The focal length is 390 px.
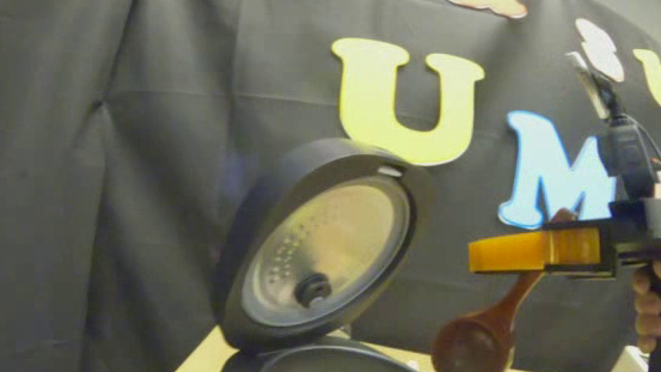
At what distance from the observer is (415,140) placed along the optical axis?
555 millimetres

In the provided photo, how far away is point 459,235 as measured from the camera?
54.9 centimetres

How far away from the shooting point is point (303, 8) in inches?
22.49

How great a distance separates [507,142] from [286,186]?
484 millimetres

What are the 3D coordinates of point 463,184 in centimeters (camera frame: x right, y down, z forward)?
(19.8, -1.2, 55.2)

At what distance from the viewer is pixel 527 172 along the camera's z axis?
53.9 cm

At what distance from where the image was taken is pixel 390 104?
553mm

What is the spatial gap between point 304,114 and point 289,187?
0.407 m

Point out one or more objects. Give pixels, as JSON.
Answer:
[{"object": "spoon", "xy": [478, 339]}]

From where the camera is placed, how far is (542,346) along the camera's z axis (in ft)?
1.668

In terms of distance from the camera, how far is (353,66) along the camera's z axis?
1.846ft

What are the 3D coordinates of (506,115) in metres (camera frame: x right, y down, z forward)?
(0.278, -0.140, 0.552)

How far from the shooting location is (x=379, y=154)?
0.202m

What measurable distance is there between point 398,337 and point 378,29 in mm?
540

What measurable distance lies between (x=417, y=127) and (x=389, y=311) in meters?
0.310
